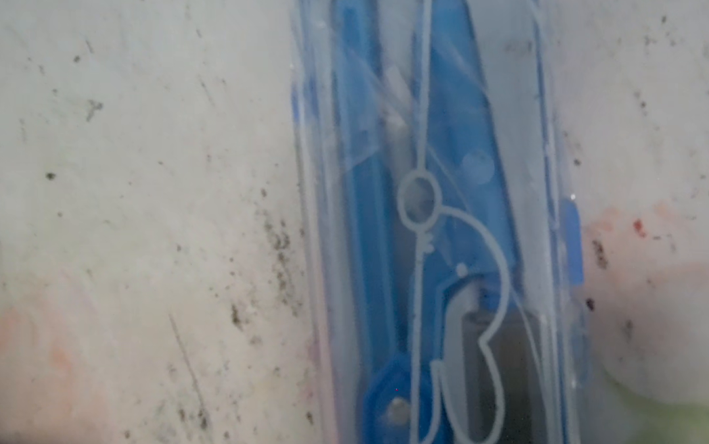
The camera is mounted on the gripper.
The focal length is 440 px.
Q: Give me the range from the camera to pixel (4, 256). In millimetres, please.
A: 147
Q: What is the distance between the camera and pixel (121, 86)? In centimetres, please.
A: 13.3
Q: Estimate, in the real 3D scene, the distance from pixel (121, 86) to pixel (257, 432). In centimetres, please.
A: 8.9
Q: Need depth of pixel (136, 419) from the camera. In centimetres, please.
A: 13.0
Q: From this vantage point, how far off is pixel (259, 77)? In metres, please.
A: 0.118
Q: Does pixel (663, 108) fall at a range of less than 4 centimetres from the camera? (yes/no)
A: no
